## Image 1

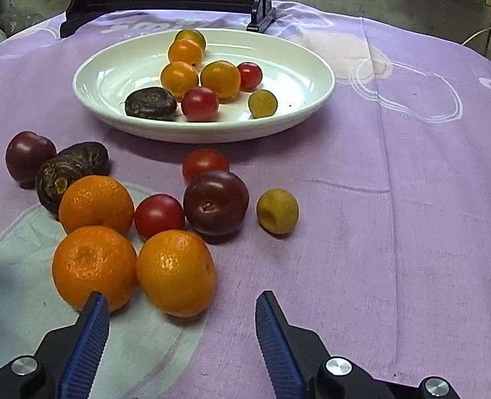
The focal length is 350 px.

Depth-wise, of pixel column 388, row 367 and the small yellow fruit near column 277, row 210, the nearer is pixel column 388, row 367.
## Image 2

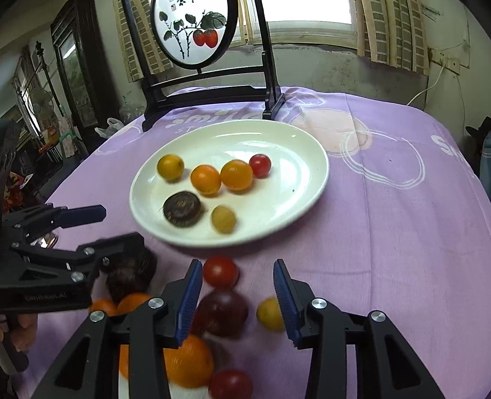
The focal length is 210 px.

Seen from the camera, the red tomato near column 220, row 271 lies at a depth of 16.0 cm.
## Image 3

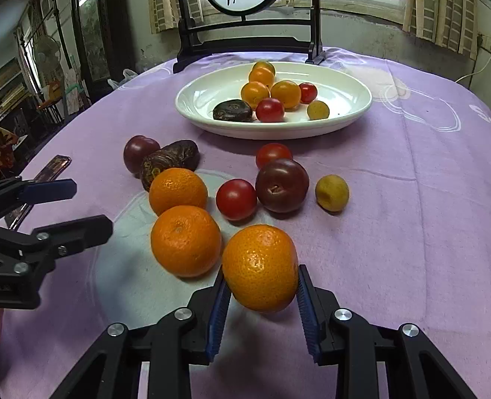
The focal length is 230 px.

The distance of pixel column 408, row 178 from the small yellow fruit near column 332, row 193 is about 9.8 cm.
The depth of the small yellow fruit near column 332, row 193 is 15.3 cm.
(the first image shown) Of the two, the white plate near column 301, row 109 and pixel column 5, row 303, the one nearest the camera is pixel column 5, row 303.
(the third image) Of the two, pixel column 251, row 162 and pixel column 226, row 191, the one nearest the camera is pixel column 226, row 191.
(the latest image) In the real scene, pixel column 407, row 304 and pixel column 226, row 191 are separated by 14.5 cm, point to point.
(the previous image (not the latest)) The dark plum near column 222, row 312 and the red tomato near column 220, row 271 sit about 4.0 cm from each other.
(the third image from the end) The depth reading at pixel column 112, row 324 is 16.3 cm.
